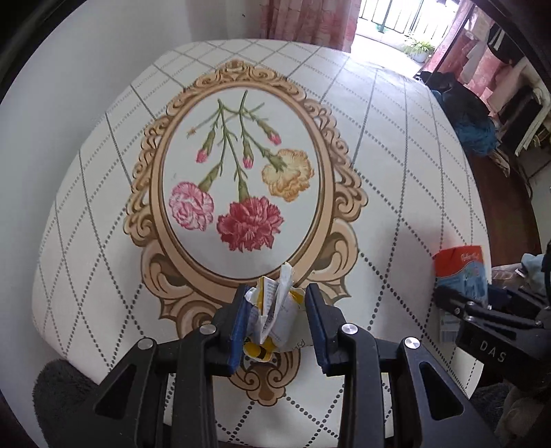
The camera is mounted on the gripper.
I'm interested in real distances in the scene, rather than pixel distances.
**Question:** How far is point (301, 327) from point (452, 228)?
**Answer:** around 7.4 inches

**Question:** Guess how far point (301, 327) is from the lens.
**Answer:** around 4.2 inches

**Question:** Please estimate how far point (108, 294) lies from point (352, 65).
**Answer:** around 17.3 inches

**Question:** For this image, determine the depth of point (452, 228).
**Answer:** around 6.5 inches

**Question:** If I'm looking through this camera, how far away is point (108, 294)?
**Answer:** around 4.9 inches

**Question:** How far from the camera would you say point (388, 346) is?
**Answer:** around 2.6 inches

